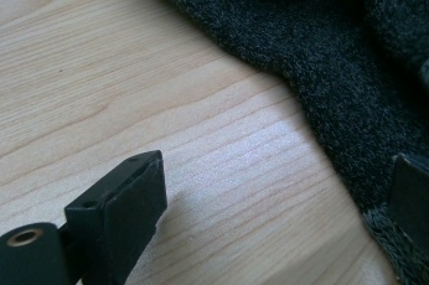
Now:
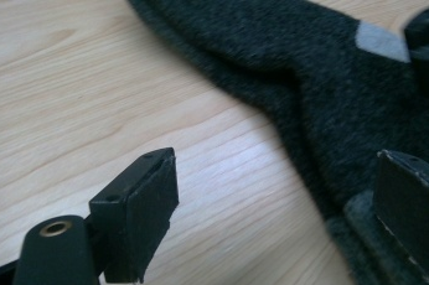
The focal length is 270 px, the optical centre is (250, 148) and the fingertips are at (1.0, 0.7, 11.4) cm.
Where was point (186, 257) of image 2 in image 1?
[183, 264]
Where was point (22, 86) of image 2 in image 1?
out of view
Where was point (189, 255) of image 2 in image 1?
[186, 263]
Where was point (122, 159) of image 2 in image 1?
[107, 142]
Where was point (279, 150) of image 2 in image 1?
[301, 130]
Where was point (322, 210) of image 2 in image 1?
[359, 200]
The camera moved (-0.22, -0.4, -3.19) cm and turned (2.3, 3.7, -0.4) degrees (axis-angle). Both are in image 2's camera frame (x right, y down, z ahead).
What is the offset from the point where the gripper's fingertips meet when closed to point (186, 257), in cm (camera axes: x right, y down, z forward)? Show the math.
Same point in image 1: (183, 264)
Lens distortion: small
Corrected for the turn = (183, 264) rotated by (-2.3, -3.7, 0.4) degrees = (162, 279)
Disparity in x = 162 − 186 = -24 px
Pixels from centre = 162 − 250 = -88 px
Depth = (focal length × move right − pixels from centre × move ahead) ÷ disparity = (270 × (-0.22) − (-88) × (-3.19)) ÷ (-24) = (-59.4 − 280.72) ÷ (-24) = -340.12 ÷ (-24) = 14.2 cm
Right of the camera = (x − centre x) × depth ÷ focal length = (186 − 250) × 14.2 ÷ 270 = -3.4 cm
Down from the camera = (y − centre y) × depth ÷ focal length = (257 − 148) × 14.2 ÷ 270 = 5.7 cm
From the fingertips = (right, down, depth) − fingertips = (-3.4, 5.7, 14.2) − (1.0, 0.7, 11.4) = (-4.4, 5.0, 2.8) cm
Between the fingers? no
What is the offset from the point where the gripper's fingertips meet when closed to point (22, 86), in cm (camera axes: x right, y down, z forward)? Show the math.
Same point in image 1: out of view, so can't triangulate
Depth by eye ≈ 16.0 cm
Right of the camera ≈ -13.7 cm
Down from the camera ≈ -3.8 cm
From the fingertips = (right, down, depth) − fingertips = (-13.7, -3.8, 16.0) − (1.0, 0.7, 11.4) = (-14.7, -4.5, 4.6) cm
Between the fingers? no
